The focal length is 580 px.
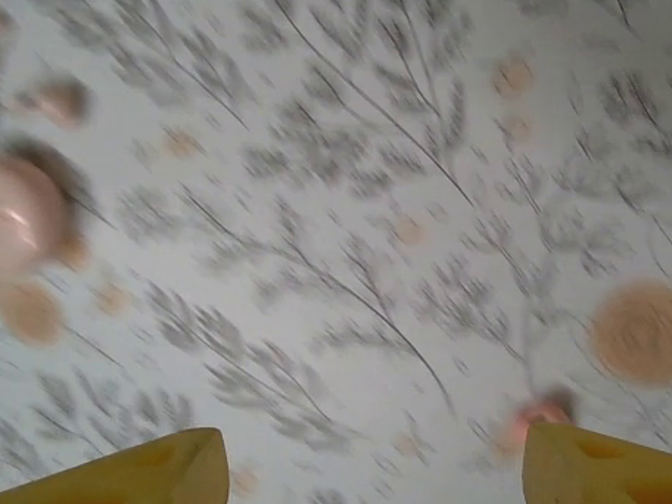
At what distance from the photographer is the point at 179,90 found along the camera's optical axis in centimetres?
22.8

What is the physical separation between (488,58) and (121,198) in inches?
6.18

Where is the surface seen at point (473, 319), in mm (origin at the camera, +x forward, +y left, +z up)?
(221, -53, -26)

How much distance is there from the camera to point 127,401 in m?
0.263

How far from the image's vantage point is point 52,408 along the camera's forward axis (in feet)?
0.895

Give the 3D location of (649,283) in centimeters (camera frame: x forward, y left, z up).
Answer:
(20.3, -11.4, -1.2)

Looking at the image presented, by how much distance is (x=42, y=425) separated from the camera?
0.905 feet

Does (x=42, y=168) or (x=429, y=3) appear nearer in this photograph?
(x=429, y=3)

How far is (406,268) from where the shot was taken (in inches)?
8.77

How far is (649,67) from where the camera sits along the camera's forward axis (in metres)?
0.189

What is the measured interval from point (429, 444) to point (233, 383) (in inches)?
3.38

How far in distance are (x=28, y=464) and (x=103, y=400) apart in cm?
5.6

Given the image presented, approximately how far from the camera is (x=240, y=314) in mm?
242

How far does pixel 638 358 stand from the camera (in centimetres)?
21.0

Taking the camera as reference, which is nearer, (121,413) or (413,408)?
(413,408)

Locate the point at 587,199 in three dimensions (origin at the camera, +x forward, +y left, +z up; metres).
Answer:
(0.202, -0.091, 0.019)

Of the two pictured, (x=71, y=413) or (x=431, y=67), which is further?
(x=71, y=413)

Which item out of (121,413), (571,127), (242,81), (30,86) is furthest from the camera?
(121,413)

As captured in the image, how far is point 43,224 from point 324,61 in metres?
0.130

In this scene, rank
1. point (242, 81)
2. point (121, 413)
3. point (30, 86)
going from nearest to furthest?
point (242, 81) < point (30, 86) < point (121, 413)

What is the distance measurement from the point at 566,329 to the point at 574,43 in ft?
0.341

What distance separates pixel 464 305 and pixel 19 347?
201 millimetres

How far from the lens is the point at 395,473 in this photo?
241 mm
